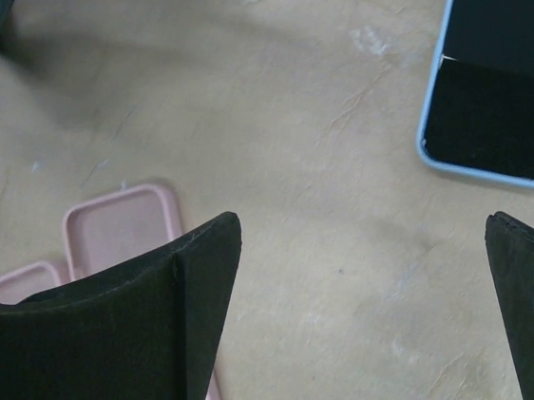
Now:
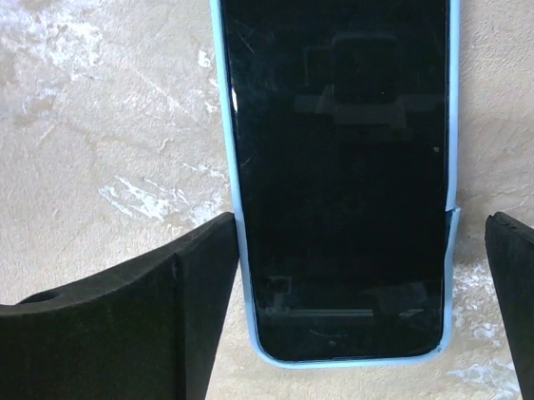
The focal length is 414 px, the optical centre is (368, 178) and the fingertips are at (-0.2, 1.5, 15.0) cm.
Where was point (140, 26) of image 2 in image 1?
out of view
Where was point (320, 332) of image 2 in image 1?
[468, 143]
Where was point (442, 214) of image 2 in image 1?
out of view
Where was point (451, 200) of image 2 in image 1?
out of view
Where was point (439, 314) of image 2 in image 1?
out of view
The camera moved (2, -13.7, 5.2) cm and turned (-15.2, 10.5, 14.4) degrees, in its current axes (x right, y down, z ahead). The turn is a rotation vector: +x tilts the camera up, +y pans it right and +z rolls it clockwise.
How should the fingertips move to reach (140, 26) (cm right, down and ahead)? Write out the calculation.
Match in image 1: out of view, so can't triangulate
Depth by eye ≈ 13.5 cm
Right of the camera = (x - centre x) × depth / focal length = (140 - 368) × 13.5 / 414 = -7.4 cm
Down from the camera = (y - centre y) × depth / focal length = (26 - 178) × 13.5 / 414 = -5.0 cm
Offset = (right, down, depth) - fingertips = (-7.4, -5.0, 13.5) - (-0.2, 1.5, 15.0) = (-7.2, -6.5, -1.5) cm
Between the fingers? no
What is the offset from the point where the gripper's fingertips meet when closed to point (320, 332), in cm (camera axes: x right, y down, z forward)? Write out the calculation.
Match in image 1: (468, 143)
Lens distortion: small
Corrected for the turn = (468, 143) rotated by (15.2, -10.5, -14.4) degrees = (368, 15)
Disparity in y = 15 - 332 = -317 px
Pixels from centre = 15 - 178 = -163 px
Depth = (focal length × move down - pixels from centre × move ahead) / disparity = (414 × (-13.7) - (-163) × 5.2) / (-317) = (-5671.8 - (-847.6)) / (-317) = -4824.2 / (-317) = 15.2 cm
Right of the camera = (x - centre x) × depth / focal length = (320 - 368) × 15.2 / 414 = -1.8 cm
Down from the camera = (y - centre y) × depth / focal length = (332 - 178) × 15.2 / 414 = 5.7 cm
Offset = (right, down, depth) - fingertips = (-1.8, 5.7, 15.2) - (-0.2, 1.5, 15.0) = (-1.6, 4.2, 0.2) cm
Between the fingers? no
